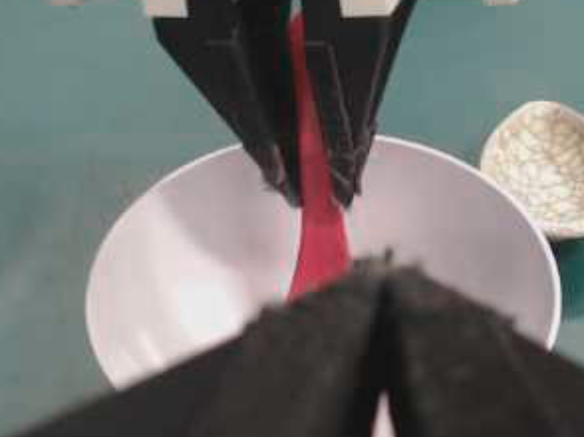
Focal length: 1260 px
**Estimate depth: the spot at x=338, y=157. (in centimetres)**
Approx. 33.0cm

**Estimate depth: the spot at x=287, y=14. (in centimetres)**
Approx. 32.5cm

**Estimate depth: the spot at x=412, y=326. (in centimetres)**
Approx. 8.7cm

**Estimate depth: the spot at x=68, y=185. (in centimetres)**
Approx. 52.0cm

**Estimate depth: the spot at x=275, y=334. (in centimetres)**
Approx. 8.4cm

